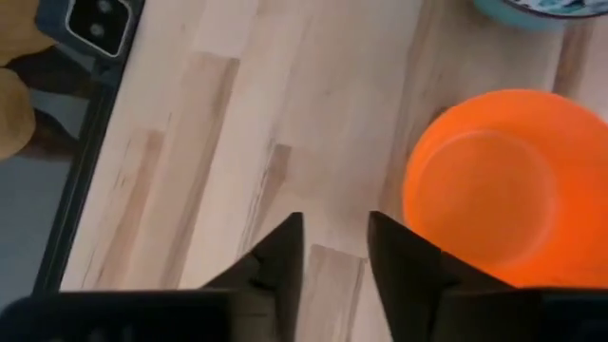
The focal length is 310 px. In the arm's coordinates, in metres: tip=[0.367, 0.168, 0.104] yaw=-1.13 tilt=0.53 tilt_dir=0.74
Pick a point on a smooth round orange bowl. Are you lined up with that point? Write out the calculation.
Smooth round orange bowl: pixel (505, 184)
Where the gripper would land: (350, 220)
Error right in the image ≈ 0.104 m
Error up in the image ≈ 0.023 m
Image right, in the arm's axes = (cos(yaw), sin(yaw)) = (cos(-1.13), sin(-1.13)) = (0.427, -0.904)
Image up, in the arm's axes = (-sin(yaw), cos(yaw)) = (0.904, 0.427)
Move = error right · image right + error up · image up = 0.104 · (0.427, -0.904) + 0.023 · (0.904, 0.427) = (0.065, -0.084) m
Target = tip + move = (0.367, 0.168) + (0.065, -0.084) = (0.432, 0.084) m
Length of the move = √(0.065² + (-0.084)²) = 0.106 m
Lined up (within 0.02 m)? 0.106 ≥ 0.02, so no
